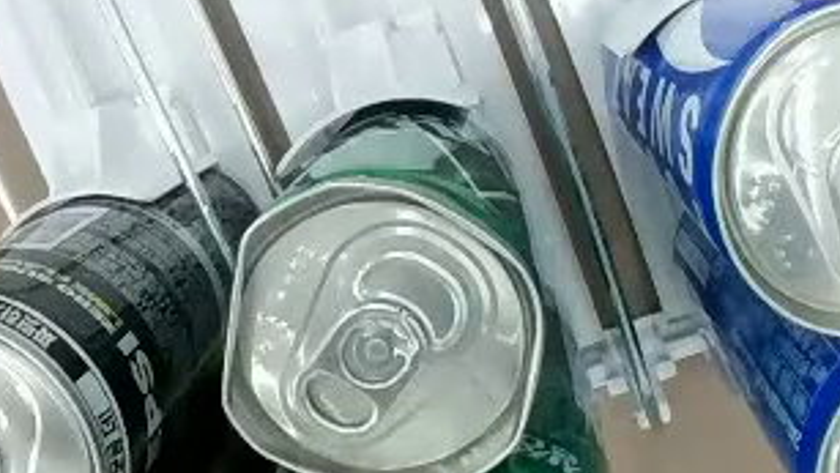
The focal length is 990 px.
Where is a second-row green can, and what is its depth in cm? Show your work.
Pixel: (387, 304)
Edges: (237, 279), (539, 313)
Span in the image = sqrt((539 - 237)^2 + (313 - 279)^2) = 304 px
Physical span ≈ 4.6 cm
Depth = focal length * physical span / span in the image = 990 * 4.6 / 304 = 15.0 cm
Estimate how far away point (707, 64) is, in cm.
14.9
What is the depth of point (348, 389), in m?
0.15
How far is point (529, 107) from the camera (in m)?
0.27
